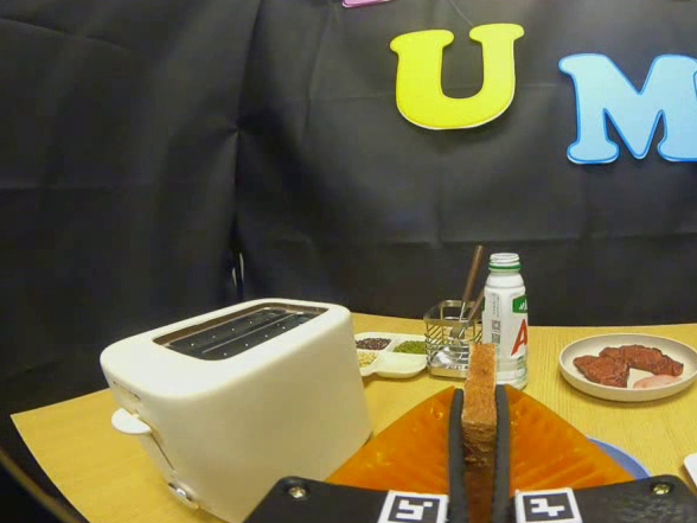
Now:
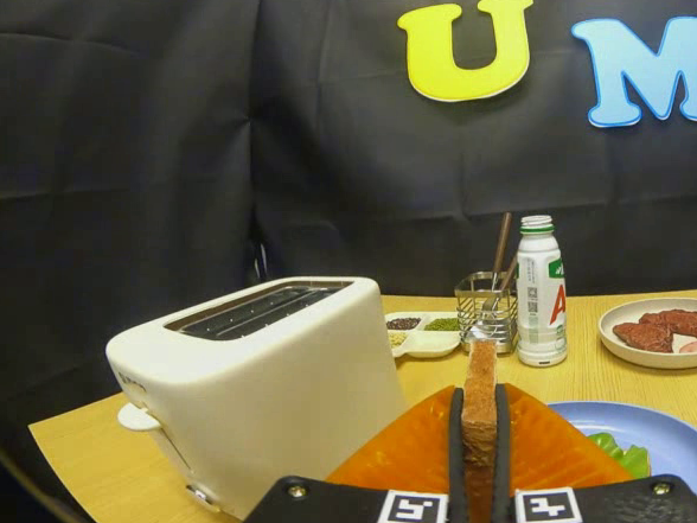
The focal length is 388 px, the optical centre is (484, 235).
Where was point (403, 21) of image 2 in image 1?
[396, 44]
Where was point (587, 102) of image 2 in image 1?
[567, 138]
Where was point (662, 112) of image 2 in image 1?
[639, 151]
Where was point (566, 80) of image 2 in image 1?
[548, 113]
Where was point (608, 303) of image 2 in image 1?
[572, 335]
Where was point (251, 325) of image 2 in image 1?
[235, 345]
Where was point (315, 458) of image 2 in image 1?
[291, 471]
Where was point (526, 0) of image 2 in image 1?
[518, 31]
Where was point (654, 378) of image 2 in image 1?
[607, 410]
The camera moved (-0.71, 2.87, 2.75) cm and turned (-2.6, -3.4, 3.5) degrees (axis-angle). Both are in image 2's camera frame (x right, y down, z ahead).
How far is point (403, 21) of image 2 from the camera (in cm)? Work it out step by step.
Same point in image 1: (396, 44)
Lens distortion: too large to triangulate
Depth ≈ 81.3 cm
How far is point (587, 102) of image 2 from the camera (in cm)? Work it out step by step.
Same point in image 1: (567, 138)
Lens distortion: too large to triangulate
Depth ≈ 75.5 cm
